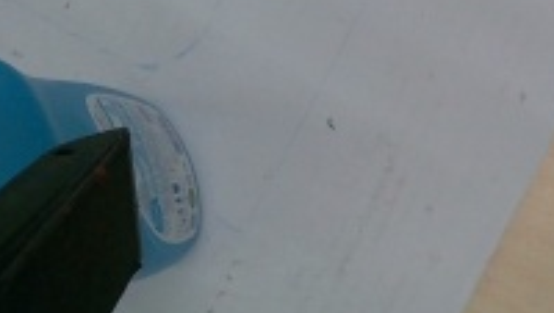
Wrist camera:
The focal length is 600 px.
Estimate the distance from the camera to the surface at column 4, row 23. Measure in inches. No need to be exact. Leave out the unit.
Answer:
14
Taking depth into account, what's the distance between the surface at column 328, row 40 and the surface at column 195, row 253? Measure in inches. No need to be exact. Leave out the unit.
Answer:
5
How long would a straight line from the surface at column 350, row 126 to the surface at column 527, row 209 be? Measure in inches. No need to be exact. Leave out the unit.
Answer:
4
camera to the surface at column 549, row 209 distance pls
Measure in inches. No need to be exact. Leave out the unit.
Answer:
13
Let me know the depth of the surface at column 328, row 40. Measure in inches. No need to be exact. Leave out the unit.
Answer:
13
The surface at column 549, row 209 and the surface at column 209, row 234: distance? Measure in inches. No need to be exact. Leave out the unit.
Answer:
7
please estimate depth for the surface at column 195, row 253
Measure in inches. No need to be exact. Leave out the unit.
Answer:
13
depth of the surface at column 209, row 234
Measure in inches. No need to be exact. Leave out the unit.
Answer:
13
